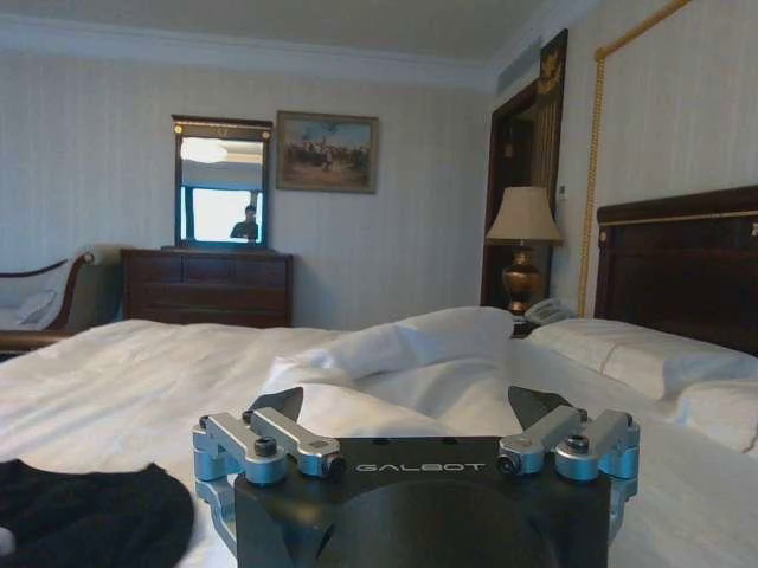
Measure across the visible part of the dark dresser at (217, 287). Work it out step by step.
Actual size ≈ 112.3 cm
Edges: (125, 285), (292, 290)
Size in the image = √((292 − 125)² + (290 − 285)²) = 167 px
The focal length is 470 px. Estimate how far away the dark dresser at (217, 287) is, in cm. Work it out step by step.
Distance = focal length × actual size / size in the image = 470 × 112.3 / 167 = 316.1 cm
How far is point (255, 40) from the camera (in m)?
3.502
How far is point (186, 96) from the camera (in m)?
3.537
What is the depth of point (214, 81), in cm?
355.3
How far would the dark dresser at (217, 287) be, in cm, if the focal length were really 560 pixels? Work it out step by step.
Distance = focal length × actual size / size in the image = 560 × 112.3 / 167 = 376.6 cm
